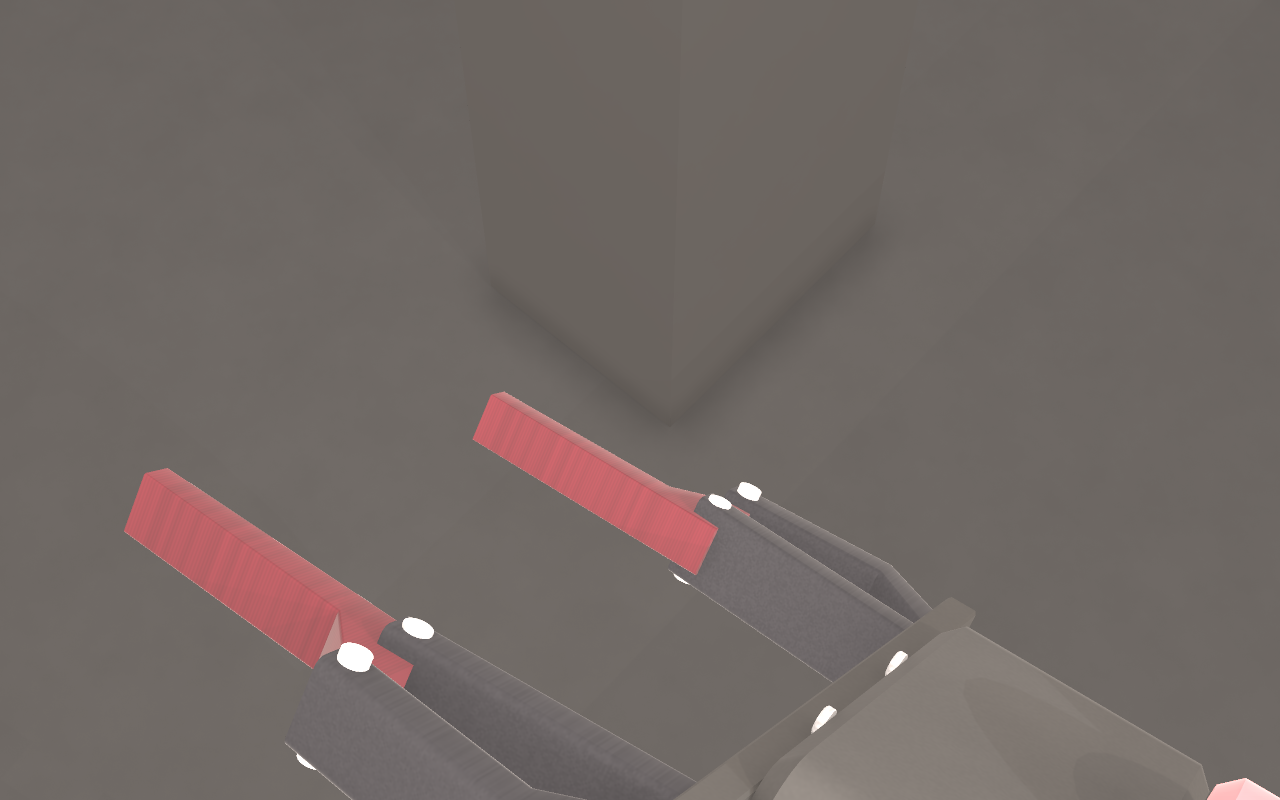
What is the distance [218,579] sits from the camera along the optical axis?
0.899 ft

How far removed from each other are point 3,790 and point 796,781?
126.3cm

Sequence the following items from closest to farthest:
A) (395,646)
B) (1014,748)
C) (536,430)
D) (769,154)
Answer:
(395,646) → (1014,748) → (536,430) → (769,154)

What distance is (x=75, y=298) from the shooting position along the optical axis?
1595 mm

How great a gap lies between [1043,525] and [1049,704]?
1216mm

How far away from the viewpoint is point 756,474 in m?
1.52

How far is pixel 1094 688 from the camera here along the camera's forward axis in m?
1.43

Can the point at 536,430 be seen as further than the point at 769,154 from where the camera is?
No

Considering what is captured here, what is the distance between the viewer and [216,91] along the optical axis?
169.9 centimetres

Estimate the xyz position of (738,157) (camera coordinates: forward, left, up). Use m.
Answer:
(1.290, -0.067, 0.164)

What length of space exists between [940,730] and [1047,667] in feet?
3.93

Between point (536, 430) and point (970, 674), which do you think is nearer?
point (970, 674)

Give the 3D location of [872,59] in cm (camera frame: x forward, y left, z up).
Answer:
(137.5, -16.8, 24.5)

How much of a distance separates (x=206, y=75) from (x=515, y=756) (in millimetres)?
1536

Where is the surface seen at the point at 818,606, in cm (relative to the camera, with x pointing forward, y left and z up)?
(34.3, -3.2, -3.7)

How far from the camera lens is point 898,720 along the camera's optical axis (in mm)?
277

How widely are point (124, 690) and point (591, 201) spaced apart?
509mm

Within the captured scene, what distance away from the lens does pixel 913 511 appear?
4.925 ft

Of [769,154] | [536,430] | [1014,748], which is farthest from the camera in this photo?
[769,154]

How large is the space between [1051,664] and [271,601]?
123.7cm

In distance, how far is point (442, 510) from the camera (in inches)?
59.12

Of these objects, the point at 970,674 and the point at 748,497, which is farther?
the point at 748,497

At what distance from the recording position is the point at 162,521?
0.912ft
